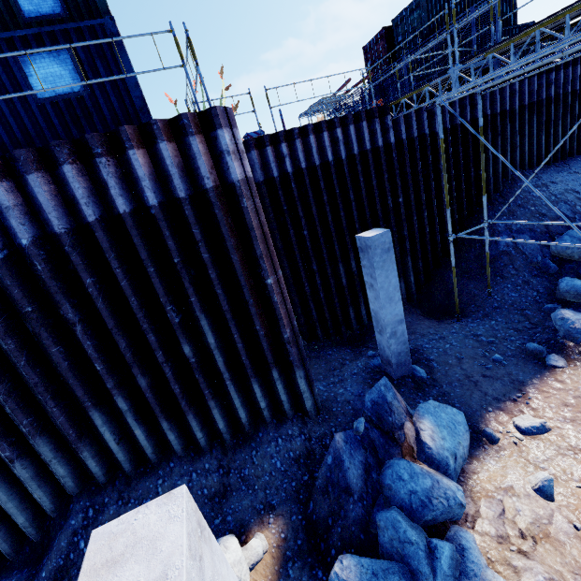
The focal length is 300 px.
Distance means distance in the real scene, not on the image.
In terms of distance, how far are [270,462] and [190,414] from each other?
2074 millimetres

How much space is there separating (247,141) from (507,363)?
9.78m

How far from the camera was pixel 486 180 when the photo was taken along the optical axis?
1253 cm

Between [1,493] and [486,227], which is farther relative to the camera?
[486,227]

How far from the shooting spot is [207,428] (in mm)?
6671

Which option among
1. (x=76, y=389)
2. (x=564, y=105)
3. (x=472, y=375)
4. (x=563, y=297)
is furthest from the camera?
(x=564, y=105)

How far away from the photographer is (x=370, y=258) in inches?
289

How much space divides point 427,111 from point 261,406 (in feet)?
37.9

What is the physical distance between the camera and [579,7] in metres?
5.31

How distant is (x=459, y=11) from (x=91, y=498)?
24683 millimetres

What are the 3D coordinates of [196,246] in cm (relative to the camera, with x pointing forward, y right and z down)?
(559, -175, -82)

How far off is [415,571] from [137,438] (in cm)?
532

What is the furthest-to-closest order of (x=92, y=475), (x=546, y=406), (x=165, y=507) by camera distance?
(x=546, y=406)
(x=92, y=475)
(x=165, y=507)

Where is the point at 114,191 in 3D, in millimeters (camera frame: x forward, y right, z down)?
(4944, -2903, -1638)

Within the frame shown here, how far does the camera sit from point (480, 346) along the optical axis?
9.11 m

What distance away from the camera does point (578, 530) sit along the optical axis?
4.44 metres

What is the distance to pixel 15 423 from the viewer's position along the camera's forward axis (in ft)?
17.8

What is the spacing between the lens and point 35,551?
5841mm

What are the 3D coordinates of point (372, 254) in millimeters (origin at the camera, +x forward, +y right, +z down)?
(7230, 1986, -882)

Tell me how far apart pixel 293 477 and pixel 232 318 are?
3.68m

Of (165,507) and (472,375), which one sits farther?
(472,375)

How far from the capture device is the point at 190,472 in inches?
251

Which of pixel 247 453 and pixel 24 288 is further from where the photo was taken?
pixel 247 453
